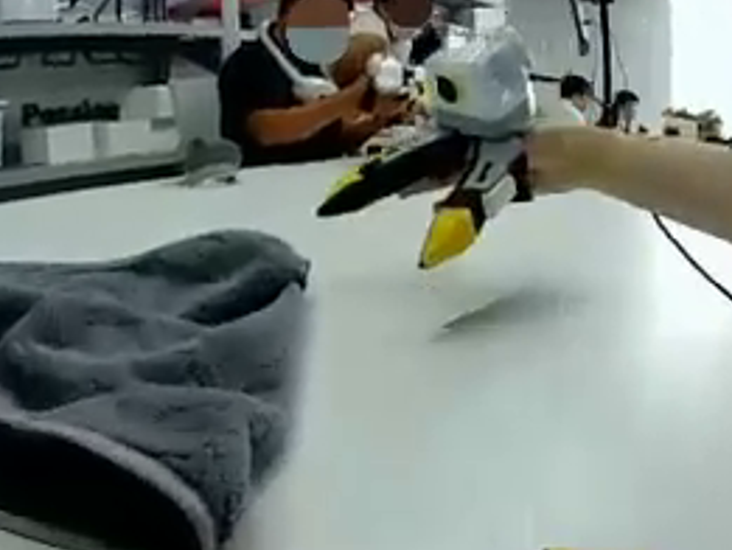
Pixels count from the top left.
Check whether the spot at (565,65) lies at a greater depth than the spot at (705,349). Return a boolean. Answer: True
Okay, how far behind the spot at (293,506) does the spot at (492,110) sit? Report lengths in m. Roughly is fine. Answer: 0.23
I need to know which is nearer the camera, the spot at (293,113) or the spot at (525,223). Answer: spot at (525,223)
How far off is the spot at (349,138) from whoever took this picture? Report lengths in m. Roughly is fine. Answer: 1.68
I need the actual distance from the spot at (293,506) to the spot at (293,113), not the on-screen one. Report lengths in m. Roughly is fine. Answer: 1.43
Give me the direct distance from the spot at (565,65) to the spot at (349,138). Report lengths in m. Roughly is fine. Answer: 5.39
